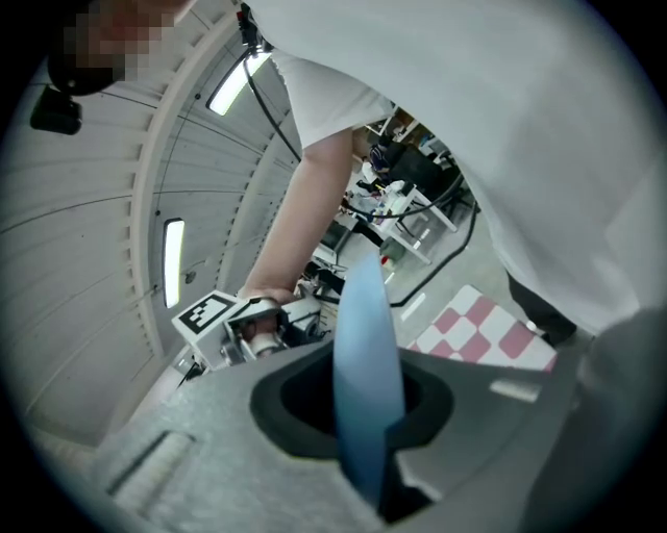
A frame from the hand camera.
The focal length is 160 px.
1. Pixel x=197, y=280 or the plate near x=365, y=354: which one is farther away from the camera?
Pixel x=197, y=280
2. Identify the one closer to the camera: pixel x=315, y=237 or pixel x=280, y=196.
Pixel x=315, y=237
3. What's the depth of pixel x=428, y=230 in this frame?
Around 2.060 meters
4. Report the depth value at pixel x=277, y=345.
Around 0.126 meters
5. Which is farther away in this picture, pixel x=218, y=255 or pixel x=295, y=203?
Pixel x=218, y=255
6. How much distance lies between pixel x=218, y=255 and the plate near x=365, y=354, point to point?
Around 3.828 meters
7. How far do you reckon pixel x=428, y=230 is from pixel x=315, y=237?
Around 2.273 meters
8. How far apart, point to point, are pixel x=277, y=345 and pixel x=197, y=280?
Around 3.591 meters
